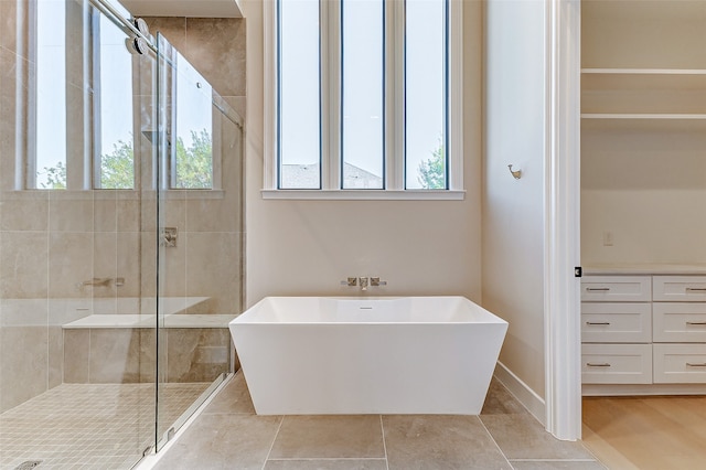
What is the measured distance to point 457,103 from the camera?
3.02m

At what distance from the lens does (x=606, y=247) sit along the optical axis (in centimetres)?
277

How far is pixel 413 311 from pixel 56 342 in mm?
2137

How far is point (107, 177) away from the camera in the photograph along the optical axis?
1963 mm

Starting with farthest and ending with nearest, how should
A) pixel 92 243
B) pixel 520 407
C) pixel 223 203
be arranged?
pixel 223 203 > pixel 520 407 > pixel 92 243

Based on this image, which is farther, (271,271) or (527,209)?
(271,271)

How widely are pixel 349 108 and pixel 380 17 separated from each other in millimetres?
796

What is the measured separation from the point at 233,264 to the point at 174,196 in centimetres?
82

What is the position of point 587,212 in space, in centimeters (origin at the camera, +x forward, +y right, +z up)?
(277, 176, 17)

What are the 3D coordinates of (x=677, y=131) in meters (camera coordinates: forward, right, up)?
(2.77, 2.43, 0.77)

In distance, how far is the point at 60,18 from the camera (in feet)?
5.66

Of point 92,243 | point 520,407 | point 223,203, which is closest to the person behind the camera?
point 92,243

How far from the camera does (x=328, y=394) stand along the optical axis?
213 centimetres

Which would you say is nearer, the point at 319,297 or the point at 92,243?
the point at 92,243

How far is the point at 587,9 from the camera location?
103 inches

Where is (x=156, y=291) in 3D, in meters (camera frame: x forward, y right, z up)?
(1.99, -1.06, -0.31)

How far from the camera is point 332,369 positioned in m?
2.09

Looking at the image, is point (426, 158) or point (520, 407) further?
point (426, 158)

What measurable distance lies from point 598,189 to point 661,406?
1.49m

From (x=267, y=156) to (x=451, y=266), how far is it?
1.74 m

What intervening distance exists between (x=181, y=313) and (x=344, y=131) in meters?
1.85

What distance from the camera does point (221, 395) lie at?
244 cm

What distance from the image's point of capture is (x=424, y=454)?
1.78 m
